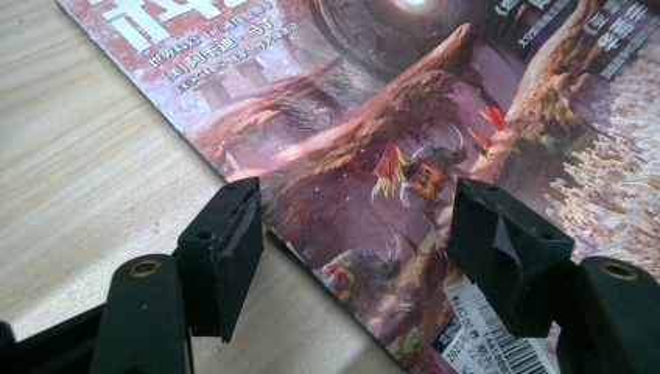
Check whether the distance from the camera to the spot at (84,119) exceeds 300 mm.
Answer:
no
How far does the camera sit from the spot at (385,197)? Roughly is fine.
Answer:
Roughly 122 mm from the viewpoint.
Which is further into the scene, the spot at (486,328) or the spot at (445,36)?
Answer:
The spot at (445,36) is further away.
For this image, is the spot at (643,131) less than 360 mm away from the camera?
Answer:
yes
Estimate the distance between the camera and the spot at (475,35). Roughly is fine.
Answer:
I'd say 165 mm.
